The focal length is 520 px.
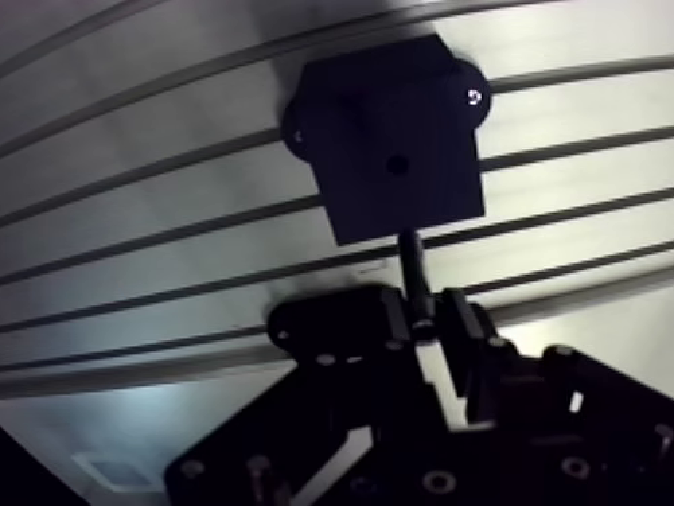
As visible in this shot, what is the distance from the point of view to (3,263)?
35.0 cm

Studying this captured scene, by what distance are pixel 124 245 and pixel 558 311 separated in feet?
1.06

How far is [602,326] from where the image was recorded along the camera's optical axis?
37.3cm

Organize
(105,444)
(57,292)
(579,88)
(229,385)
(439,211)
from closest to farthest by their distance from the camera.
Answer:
(439,211)
(579,88)
(57,292)
(229,385)
(105,444)

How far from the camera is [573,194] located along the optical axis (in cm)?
31.4

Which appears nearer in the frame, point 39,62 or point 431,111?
point 431,111

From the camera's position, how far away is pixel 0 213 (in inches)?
12.62

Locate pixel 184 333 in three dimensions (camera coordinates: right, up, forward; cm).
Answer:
(-12.0, -6.3, 39.4)

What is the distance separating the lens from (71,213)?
0.32 m

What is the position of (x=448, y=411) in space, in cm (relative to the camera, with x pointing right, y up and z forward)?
(10.0, -14.1, 44.0)

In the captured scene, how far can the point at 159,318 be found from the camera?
0.38m

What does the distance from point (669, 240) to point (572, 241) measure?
0.290 ft

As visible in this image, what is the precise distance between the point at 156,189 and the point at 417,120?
180 mm

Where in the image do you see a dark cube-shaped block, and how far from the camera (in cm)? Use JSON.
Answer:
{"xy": [393, 136], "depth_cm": 21.7}

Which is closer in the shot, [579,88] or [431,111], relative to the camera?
[431,111]

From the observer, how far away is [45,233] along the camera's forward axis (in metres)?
0.33

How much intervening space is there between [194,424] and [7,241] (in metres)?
0.24

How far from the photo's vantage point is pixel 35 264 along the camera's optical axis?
351mm
